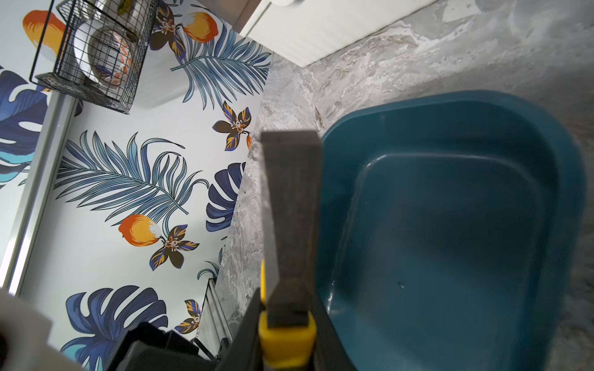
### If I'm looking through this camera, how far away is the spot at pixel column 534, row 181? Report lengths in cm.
12.3

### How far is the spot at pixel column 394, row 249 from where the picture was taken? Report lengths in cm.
18.6

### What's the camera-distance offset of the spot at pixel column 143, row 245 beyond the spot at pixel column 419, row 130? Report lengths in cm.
37.3

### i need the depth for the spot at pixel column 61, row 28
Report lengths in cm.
38.8

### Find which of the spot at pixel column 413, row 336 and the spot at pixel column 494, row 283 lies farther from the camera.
spot at pixel column 413, row 336

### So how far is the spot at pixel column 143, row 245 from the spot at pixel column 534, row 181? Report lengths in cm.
68.1

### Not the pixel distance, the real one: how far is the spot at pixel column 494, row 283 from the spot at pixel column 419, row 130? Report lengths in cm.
10.6

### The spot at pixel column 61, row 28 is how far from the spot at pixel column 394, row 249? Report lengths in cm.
64.6

